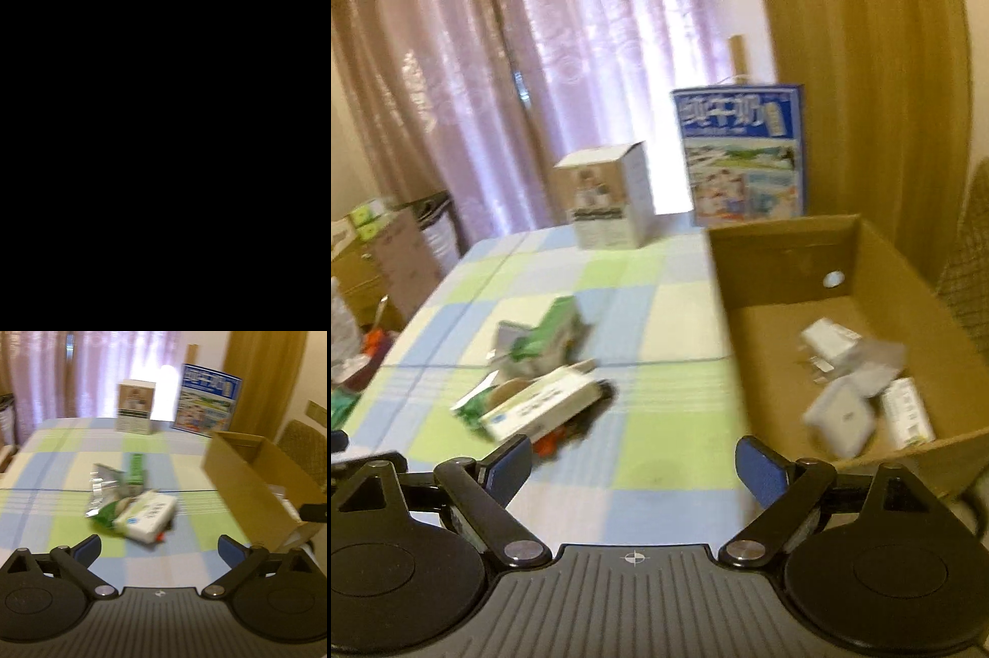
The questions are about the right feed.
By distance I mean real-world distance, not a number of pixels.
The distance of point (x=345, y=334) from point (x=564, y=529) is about 122.8cm.
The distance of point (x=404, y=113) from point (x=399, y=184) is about 42.9cm.
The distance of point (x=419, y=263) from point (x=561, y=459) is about 135.3cm.
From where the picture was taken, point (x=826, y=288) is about 50.2cm away.
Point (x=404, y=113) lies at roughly 132.0cm from the camera.
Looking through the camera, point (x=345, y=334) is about 99.0cm away.
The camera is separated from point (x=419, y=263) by 131.9cm.
